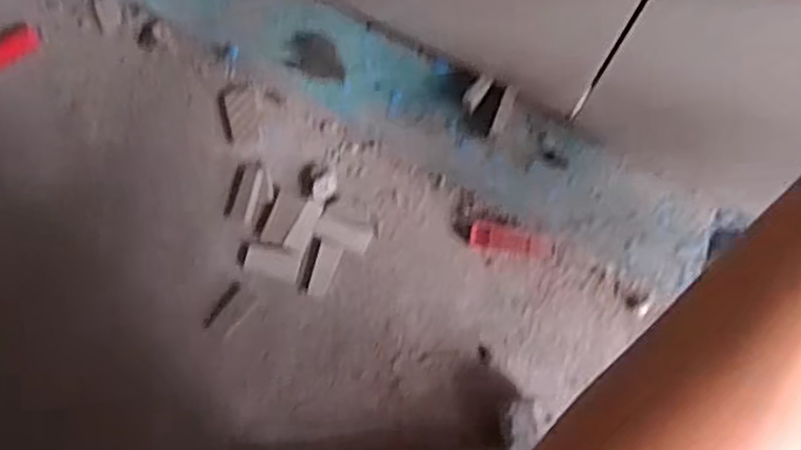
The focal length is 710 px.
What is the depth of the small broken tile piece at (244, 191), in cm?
65.3
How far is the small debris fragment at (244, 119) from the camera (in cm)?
65.8
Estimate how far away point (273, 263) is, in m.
0.641
